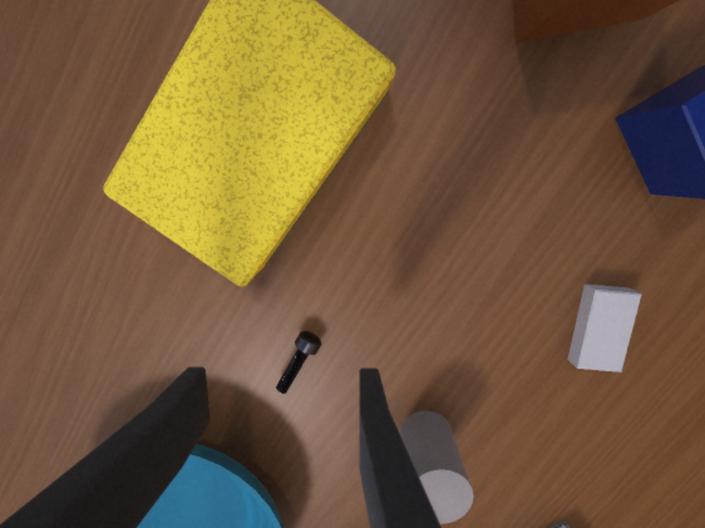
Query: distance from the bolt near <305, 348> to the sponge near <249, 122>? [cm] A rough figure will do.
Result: 10 centimeters
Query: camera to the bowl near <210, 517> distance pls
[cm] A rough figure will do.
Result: 21 centimeters
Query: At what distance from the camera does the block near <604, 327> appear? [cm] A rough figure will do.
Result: 18 centimeters
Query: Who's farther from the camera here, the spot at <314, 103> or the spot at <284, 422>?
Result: the spot at <284, 422>
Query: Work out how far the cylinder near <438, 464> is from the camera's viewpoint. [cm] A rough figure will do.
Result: 16 centimeters
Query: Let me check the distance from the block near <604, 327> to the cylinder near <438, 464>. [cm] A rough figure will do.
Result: 9 centimeters
